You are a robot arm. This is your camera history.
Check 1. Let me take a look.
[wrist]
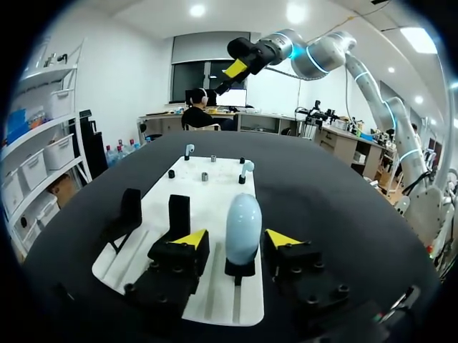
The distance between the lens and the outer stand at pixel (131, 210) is 0.13 m.
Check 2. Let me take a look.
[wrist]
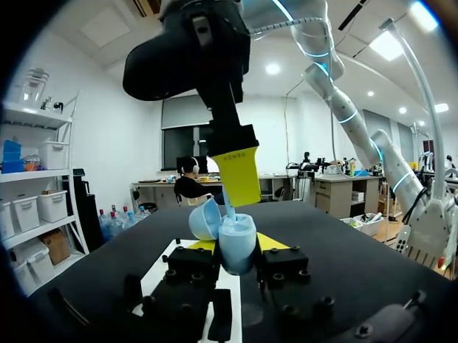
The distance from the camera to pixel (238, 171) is 0.09 m.
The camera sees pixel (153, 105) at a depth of 2.98 m.
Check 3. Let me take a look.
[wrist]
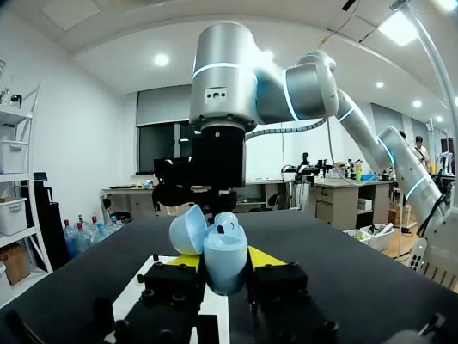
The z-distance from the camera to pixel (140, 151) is 3.00 m.
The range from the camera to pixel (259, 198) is 2.54 m.
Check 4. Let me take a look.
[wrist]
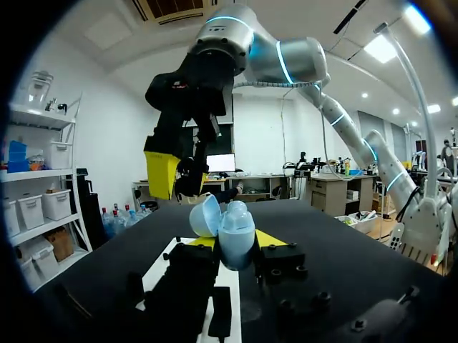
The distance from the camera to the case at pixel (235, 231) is 0.09 m.
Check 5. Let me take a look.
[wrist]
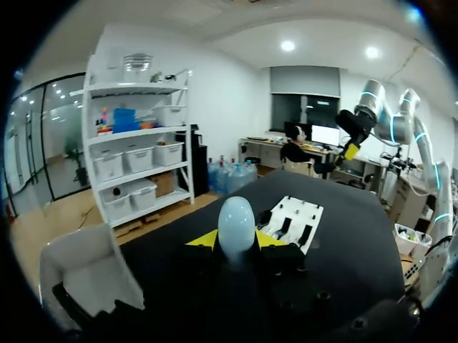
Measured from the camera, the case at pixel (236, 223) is 0.09 m away.
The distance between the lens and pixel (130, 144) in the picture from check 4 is 2.18 m.
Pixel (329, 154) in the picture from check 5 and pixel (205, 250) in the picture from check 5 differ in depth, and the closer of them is pixel (205, 250) in the picture from check 5.
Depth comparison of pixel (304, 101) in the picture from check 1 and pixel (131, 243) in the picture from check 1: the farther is pixel (304, 101) in the picture from check 1.
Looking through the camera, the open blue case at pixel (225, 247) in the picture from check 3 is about 0.09 m away.
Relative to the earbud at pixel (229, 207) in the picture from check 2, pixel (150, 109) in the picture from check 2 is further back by 2.84 m.
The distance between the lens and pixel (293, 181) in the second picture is 2.20 m.
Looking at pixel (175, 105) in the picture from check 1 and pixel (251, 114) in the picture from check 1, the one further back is pixel (175, 105) in the picture from check 1.
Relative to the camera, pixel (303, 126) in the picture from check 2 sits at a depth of 2.73 m.
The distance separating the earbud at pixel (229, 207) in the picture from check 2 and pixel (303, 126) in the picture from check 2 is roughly 3.16 m.
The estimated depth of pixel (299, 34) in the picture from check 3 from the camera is 1.53 m.
